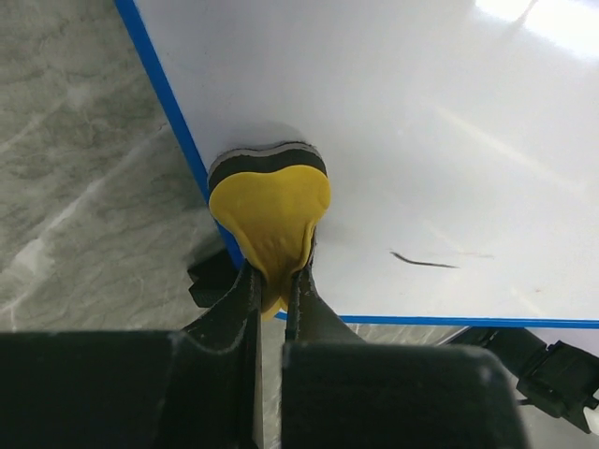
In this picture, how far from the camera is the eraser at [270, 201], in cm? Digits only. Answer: 11.7
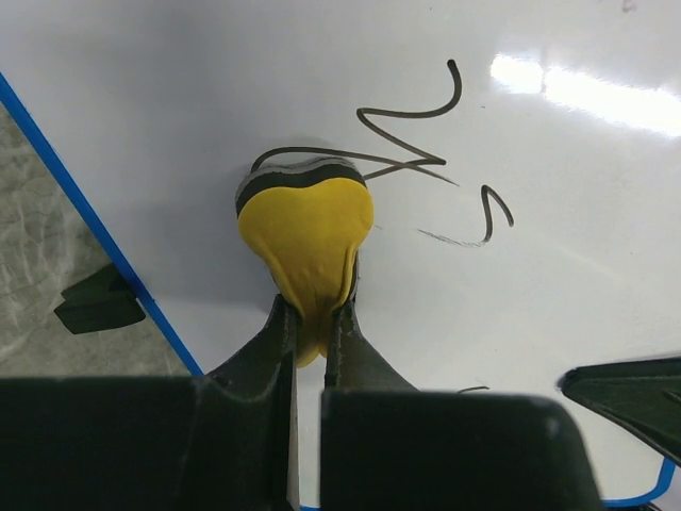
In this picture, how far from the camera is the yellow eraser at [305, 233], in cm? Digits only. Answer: 11.7
